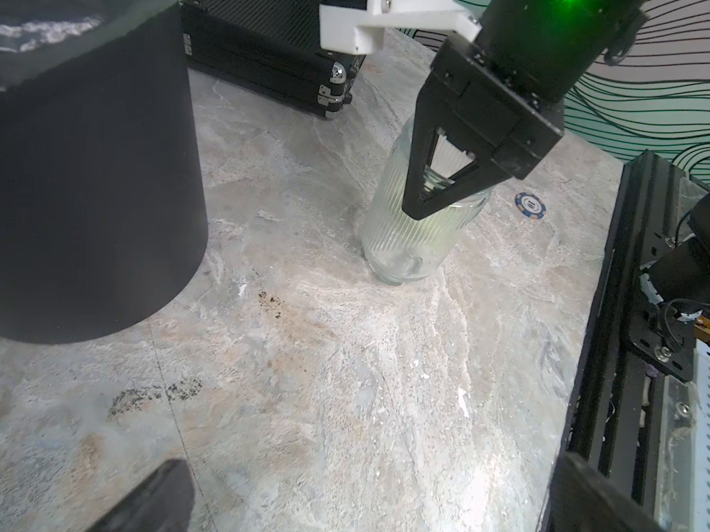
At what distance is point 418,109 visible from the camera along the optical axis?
0.194 metres

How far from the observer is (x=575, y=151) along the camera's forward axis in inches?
21.49

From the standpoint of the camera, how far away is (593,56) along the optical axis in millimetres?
149

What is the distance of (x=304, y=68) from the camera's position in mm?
430

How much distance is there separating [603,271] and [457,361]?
0.785ft

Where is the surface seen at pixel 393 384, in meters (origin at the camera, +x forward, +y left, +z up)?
(0.299, -0.032, -0.091)

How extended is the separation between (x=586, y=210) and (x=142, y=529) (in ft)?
1.794

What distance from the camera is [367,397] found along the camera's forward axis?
0.289 m

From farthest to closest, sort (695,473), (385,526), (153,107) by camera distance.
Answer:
(695,473) → (385,526) → (153,107)

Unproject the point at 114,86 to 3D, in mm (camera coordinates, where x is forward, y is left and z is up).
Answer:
(165, 105, 74)

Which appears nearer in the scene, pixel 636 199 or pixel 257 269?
pixel 257 269

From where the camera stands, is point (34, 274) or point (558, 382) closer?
point (34, 274)

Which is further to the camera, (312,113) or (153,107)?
(312,113)

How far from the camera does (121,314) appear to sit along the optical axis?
0.268 metres

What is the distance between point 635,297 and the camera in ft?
1.268

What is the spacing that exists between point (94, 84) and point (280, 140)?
0.284 meters

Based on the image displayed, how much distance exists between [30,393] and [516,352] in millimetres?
378

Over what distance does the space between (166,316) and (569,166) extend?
21.50 inches

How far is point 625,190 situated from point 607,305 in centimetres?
22.9

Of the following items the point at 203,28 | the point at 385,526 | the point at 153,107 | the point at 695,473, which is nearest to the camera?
the point at 153,107

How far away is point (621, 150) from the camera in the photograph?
0.619 meters

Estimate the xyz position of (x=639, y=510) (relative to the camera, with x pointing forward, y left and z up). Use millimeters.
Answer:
(66, -53, -43)

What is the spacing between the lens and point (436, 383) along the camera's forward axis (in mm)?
305
